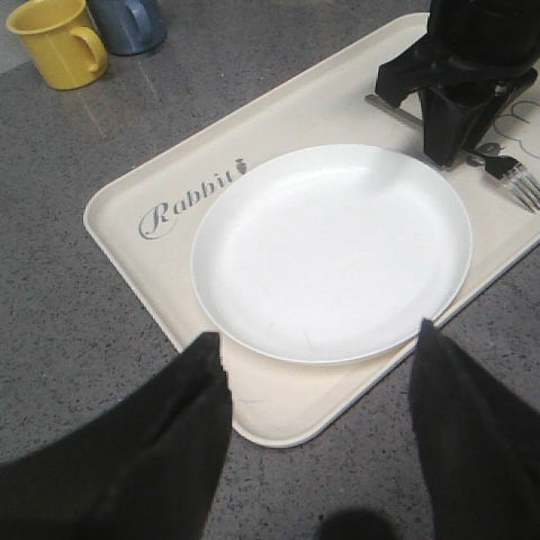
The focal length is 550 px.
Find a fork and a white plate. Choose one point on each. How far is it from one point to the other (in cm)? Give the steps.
Fork: pixel (507, 169), depth ≈ 38.3 cm
White plate: pixel (338, 244), depth ≈ 37.8 cm
Gap across the image ≈ 12.9 cm
Depth gap = 38.3 − 37.8 = 0.5 cm
Straight-line distance = √(gap across the image² + depth gap²) = √(12.9² + 0.5²) = 12.9 cm
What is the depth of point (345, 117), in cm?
47.1
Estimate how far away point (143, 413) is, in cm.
8.2
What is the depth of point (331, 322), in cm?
33.9
